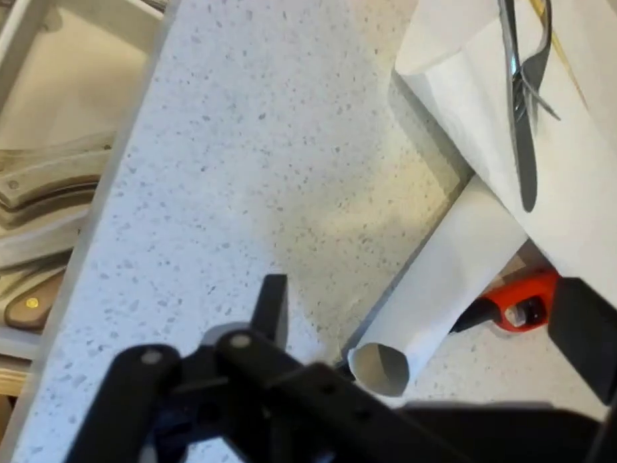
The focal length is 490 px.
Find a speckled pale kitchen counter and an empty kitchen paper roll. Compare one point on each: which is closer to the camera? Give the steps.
Speckled pale kitchen counter: pixel (218, 147), depth ≈ 24.2 cm
Empty kitchen paper roll: pixel (451, 266), depth ≈ 29.0 cm
Compare the depths: 24.2 < 29.0
Closer to the camera: speckled pale kitchen counter
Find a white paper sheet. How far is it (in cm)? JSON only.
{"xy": [597, 194], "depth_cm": 38.1}
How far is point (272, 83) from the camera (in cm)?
26.4
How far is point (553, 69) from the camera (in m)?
0.389
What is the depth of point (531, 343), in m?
0.394
